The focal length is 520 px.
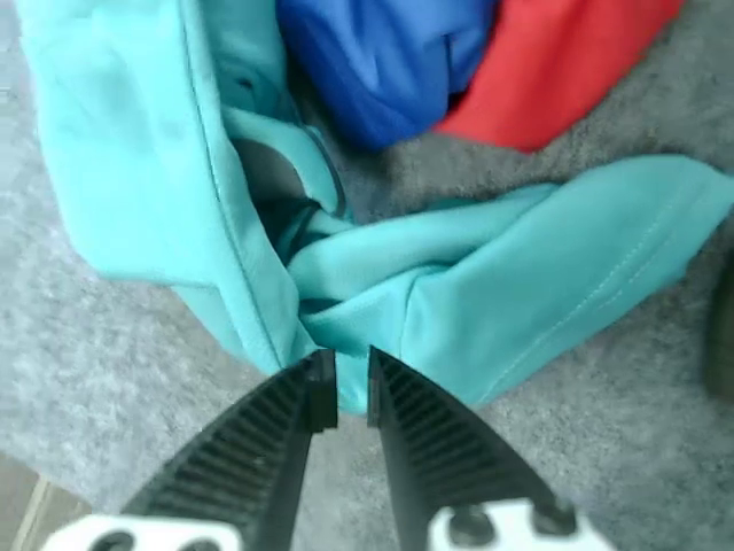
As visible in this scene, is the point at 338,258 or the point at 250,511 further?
the point at 338,258

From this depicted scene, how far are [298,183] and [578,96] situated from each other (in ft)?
0.302

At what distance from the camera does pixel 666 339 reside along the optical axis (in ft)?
0.629

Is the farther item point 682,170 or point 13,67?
point 13,67

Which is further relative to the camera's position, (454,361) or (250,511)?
(454,361)

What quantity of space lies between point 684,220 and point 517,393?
8.5 centimetres

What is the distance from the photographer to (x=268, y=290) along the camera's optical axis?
0.152 m

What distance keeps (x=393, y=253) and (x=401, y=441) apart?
8.4 centimetres

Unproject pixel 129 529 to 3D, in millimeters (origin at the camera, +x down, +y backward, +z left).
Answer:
(35, -73, 33)

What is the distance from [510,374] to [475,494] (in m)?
0.107

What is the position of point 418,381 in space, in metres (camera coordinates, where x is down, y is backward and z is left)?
(0.024, -0.117, -0.012)

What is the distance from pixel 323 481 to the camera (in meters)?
0.224

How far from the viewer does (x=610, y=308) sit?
0.170m

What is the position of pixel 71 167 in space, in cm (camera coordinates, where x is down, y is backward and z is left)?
(-3.5, -16.6, 9.3)

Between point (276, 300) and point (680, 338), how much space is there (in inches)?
5.83

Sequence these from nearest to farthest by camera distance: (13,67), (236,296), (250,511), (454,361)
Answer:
(250,511), (236,296), (454,361), (13,67)

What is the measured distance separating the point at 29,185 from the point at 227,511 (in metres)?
0.213

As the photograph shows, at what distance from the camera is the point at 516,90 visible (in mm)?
155

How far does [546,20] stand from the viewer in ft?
0.469

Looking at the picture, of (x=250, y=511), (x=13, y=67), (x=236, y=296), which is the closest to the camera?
(x=250, y=511)

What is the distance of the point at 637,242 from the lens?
0.160 m

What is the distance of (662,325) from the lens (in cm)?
19.2

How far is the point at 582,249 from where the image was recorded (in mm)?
162
